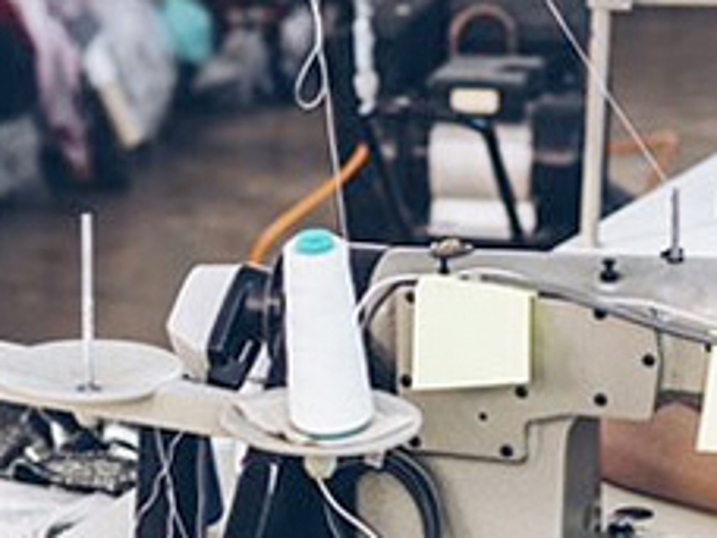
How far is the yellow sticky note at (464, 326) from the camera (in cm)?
172.0
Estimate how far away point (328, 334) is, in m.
1.591
